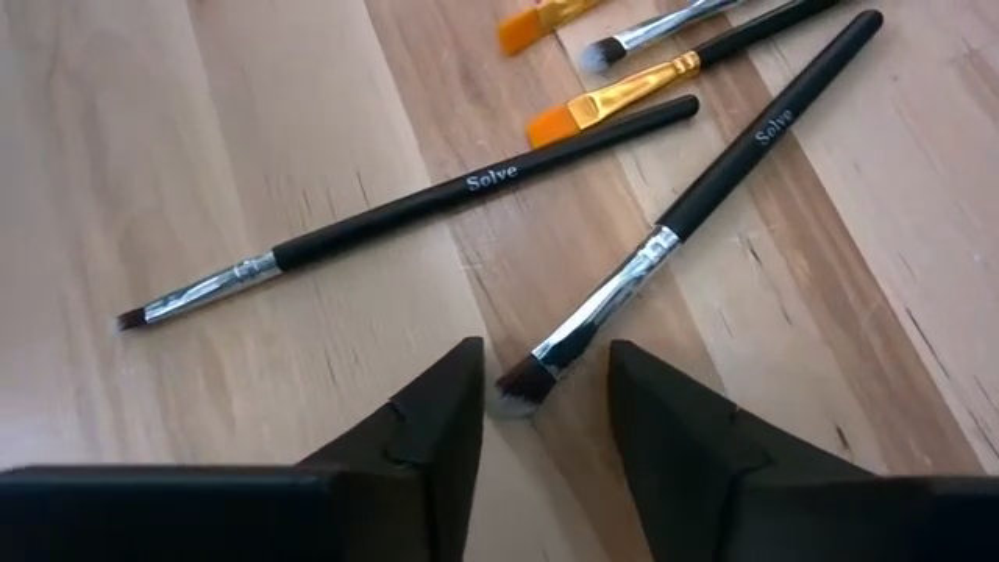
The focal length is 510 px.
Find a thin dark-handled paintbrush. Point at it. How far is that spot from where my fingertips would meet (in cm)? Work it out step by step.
Where the fingertips would meet: pixel (549, 373), depth ~ 11.0 cm
Thin dark-handled paintbrush: pixel (494, 178), depth ~ 9.2 cm
Forward = object depth - fingertip depth = 9.2 - 11.0 = -1.8 cm
Right of the fingertips ~ -1.2 cm
Down from the fingertips ~ -3.8 cm
Distance = sqrt(forward**2 + right**2 + down**2) = sqrt((-1.8)**2 + (-1.2)**2 + (-3.8)**2) = 4.4 cm
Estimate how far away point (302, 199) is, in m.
0.092
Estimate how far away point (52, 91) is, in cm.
9.6
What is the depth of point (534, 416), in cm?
8.7
